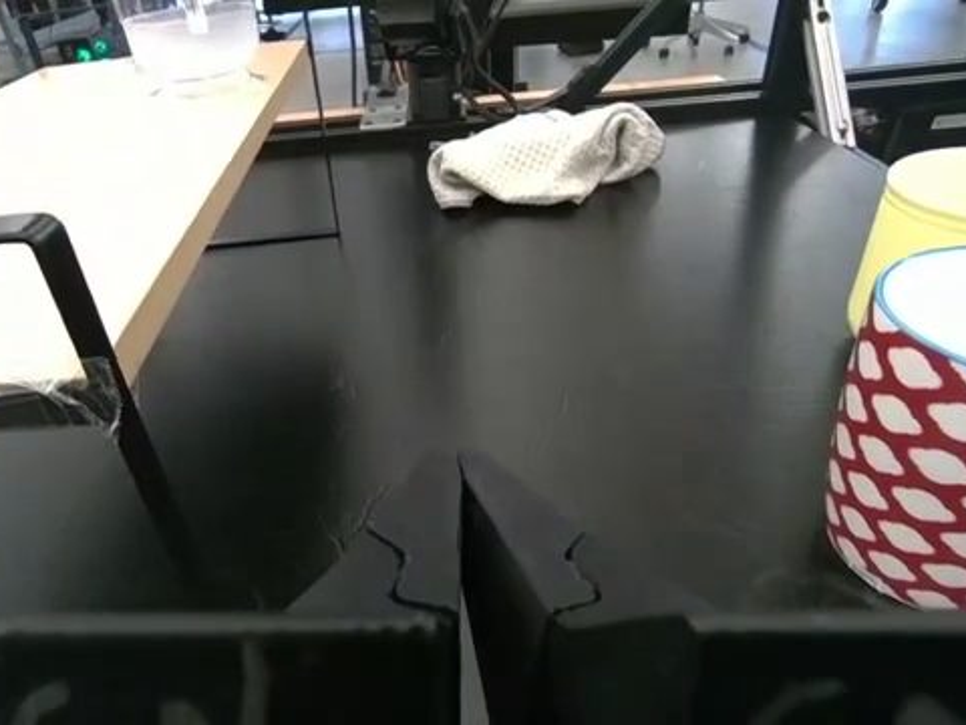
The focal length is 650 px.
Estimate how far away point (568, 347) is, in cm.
37.3
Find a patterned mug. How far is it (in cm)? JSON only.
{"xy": [930, 476], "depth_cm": 19.5}
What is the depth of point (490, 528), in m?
0.078
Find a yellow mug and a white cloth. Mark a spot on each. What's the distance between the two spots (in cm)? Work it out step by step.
Yellow mug: at (944, 194), depth ≈ 30.7 cm
White cloth: at (538, 162), depth ≈ 53.1 cm
Difference in the image plane ≈ 16.9 cm
Depth difference = 53.1 - 30.7 = 22.4 cm
Distance = √(difference in the image plane² + depth difference²) = √(16.9² + 22.4²) = 28.1 cm
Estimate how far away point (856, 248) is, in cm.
42.5
